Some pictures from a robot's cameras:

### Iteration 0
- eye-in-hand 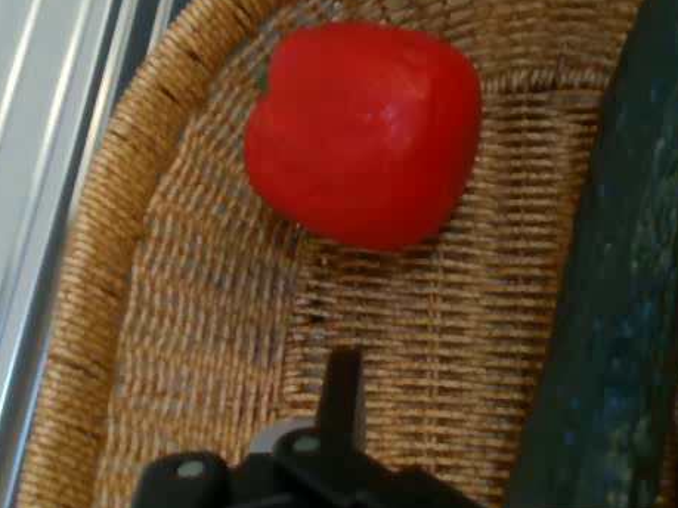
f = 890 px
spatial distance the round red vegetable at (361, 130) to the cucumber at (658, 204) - 8.5 cm

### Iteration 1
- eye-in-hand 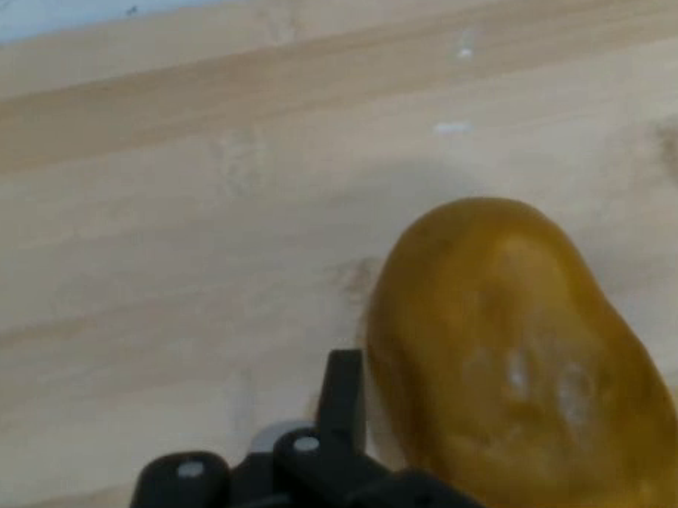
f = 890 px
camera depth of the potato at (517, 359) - 19.4 cm

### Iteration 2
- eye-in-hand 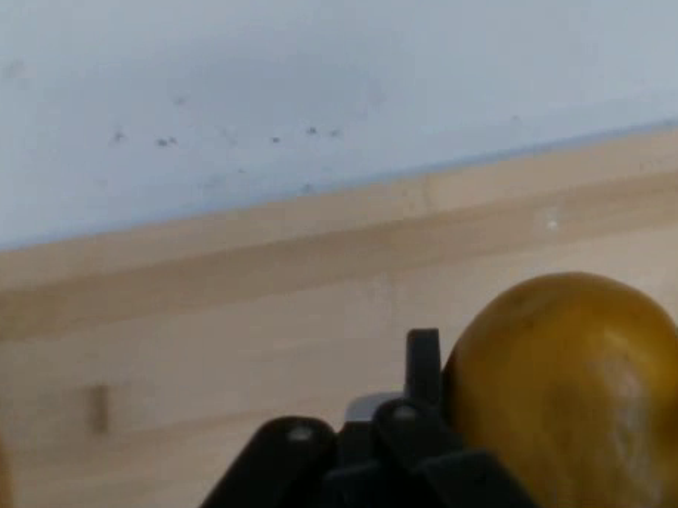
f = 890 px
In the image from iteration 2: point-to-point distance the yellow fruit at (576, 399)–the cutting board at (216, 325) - 25.0 cm
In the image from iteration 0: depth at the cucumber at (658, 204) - 22.0 cm
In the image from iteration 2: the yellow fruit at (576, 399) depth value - 15.0 cm
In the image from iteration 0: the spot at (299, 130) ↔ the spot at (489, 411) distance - 11.0 cm
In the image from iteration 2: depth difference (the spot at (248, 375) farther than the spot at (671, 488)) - 22.9 cm
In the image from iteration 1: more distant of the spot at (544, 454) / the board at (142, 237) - the board at (142, 237)
